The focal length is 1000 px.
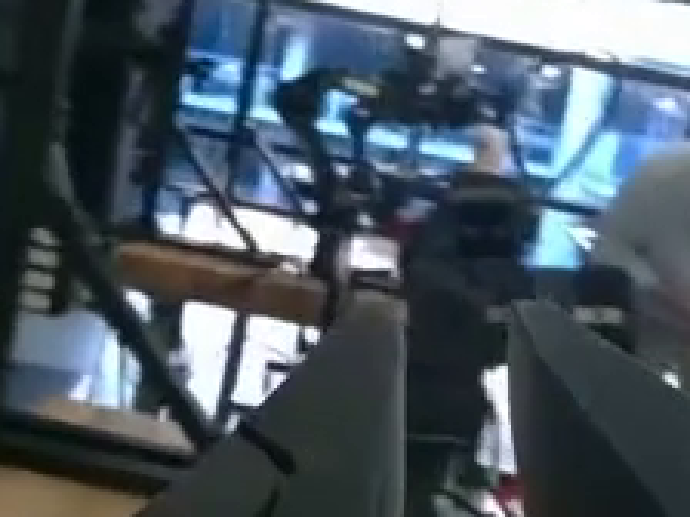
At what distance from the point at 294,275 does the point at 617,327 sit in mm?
1253

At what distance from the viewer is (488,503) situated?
0.828 m

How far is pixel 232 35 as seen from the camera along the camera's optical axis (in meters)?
4.064

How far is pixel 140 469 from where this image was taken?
32.92 inches

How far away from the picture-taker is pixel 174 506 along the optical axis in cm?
6.6

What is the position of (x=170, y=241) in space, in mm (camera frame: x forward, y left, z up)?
(1947, 333, 36)

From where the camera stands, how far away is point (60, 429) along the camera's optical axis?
87.8 cm

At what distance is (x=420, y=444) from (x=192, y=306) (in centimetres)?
119.1

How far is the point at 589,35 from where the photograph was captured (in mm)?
4622

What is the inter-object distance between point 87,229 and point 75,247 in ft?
0.059

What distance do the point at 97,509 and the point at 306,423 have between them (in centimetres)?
74.7

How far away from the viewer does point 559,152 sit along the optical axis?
470.2 cm

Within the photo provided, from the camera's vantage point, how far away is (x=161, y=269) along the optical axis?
1833mm

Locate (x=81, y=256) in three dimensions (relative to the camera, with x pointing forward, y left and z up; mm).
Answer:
(819, 212, 3)

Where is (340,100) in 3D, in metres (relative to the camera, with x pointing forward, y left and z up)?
(1.871, 0.008, 0.299)

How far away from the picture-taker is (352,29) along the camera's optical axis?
15.453 ft
